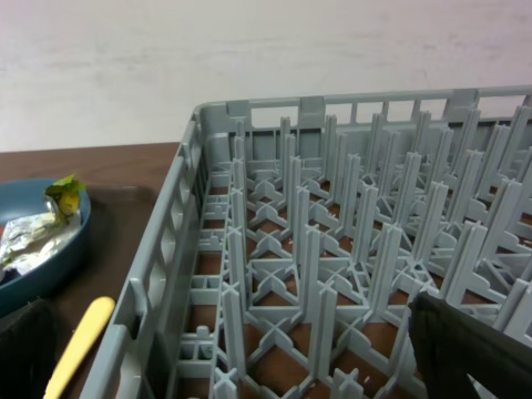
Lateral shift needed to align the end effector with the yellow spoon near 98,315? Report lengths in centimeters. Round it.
Around 11cm left.
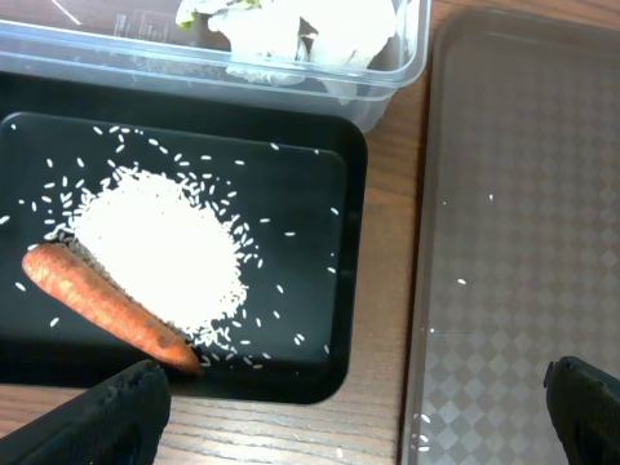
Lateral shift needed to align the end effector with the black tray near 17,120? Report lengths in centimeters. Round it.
Around 24cm left.
